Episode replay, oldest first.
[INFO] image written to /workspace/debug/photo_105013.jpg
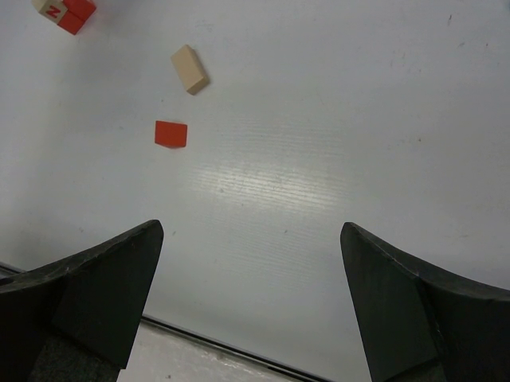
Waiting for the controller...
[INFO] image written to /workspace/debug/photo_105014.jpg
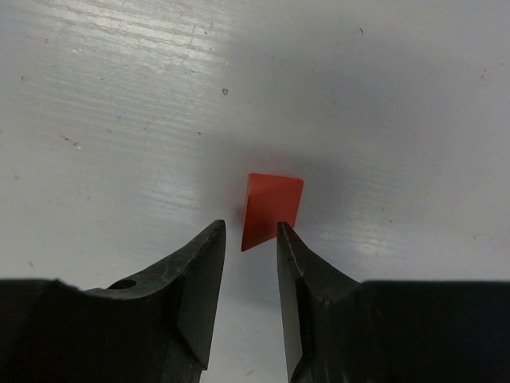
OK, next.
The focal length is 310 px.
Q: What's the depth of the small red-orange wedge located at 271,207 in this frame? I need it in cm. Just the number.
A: 15.0
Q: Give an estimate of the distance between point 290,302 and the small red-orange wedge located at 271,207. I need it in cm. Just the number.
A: 7.0
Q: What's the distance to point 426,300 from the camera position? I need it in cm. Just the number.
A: 3.3
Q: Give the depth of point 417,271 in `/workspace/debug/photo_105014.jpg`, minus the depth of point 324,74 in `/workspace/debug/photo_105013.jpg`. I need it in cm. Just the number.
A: -15.7
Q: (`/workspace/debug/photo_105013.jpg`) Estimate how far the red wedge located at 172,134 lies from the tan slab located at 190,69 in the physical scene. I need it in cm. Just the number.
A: 8.4
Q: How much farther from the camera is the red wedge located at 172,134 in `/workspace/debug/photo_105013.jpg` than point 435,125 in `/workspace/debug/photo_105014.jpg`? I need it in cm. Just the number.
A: 23.8
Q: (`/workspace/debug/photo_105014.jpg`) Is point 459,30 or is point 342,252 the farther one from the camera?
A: point 342,252
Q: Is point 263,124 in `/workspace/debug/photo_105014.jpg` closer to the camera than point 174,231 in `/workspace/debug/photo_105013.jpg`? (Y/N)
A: Y
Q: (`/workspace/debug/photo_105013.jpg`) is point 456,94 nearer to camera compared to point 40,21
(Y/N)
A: Y
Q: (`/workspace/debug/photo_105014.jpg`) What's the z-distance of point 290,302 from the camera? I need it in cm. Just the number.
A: 8.4
